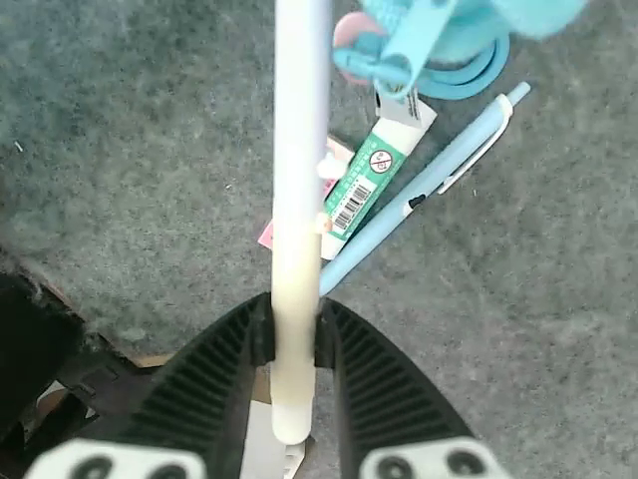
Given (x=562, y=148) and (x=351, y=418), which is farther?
(x=562, y=148)

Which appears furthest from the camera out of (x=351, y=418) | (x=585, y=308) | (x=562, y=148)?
(x=585, y=308)

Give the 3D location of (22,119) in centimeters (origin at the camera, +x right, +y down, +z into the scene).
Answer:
(-13.7, -5.4, 20.1)

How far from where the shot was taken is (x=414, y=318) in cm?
24.5

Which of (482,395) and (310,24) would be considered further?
(482,395)

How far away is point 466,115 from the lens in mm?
206

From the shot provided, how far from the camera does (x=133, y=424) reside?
8.2 cm

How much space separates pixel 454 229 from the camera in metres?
0.23

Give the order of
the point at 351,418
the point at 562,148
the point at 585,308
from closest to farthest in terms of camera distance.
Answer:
the point at 351,418 < the point at 562,148 < the point at 585,308

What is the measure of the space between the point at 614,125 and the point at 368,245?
0.416 ft

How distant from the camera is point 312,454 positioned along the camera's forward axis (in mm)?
266

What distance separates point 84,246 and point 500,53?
0.22 metres

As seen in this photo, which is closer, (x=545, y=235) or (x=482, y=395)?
(x=545, y=235)

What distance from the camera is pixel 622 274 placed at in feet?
0.78

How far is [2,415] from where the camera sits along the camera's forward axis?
0.20 metres

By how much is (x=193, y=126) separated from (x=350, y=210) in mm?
80

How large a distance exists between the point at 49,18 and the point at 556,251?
0.843ft

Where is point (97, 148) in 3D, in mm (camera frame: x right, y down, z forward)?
(-106, -42, 207)

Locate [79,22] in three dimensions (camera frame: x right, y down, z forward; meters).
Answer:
(-0.104, -0.090, 0.186)

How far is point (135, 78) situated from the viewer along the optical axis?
0.20 meters

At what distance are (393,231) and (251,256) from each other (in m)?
0.07

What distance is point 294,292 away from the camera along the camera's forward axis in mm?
123

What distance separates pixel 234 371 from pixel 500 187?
0.548 ft
